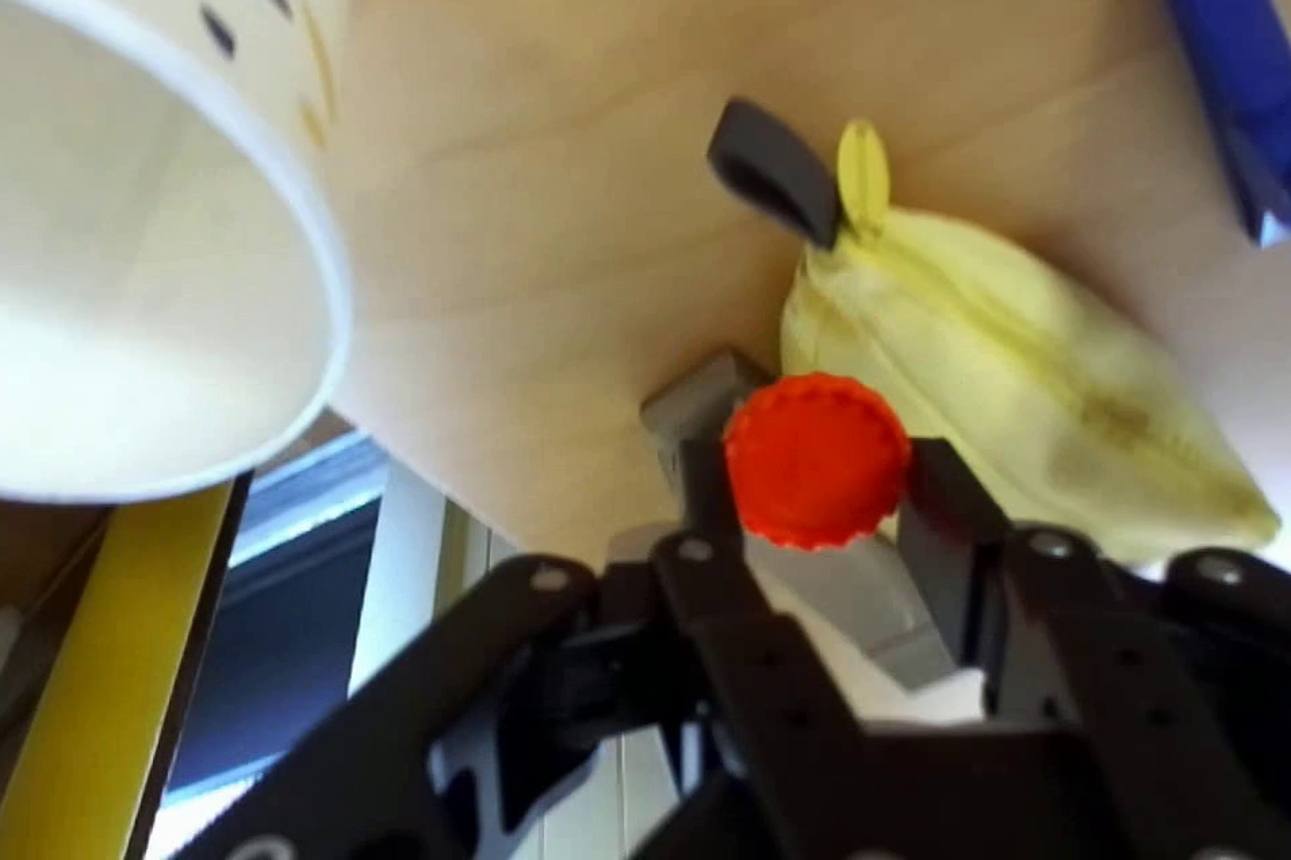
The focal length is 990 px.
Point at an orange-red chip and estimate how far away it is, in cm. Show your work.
Position in the image: (813, 457)
Edges: (807, 374), (833, 548)
Span in pixels = √((833 - 807)² + (548 - 374)²) = 176 px
Physical span ≈ 2.8 cm
Depth = focal length × physical span / span in pixels = 990 × 2.8 / 176 = 15.8 cm
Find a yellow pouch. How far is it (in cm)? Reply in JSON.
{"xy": [1027, 386], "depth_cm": 26.0}
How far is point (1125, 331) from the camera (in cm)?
27.2
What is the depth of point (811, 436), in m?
0.16
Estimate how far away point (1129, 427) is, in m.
0.28
